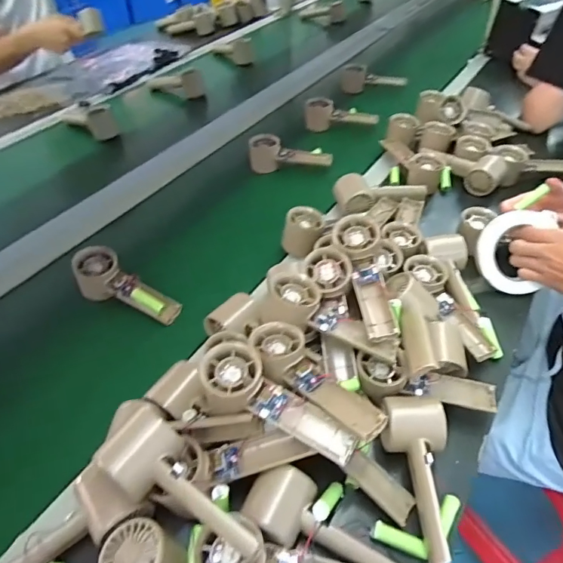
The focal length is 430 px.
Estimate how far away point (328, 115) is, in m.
0.95
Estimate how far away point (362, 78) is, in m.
1.10
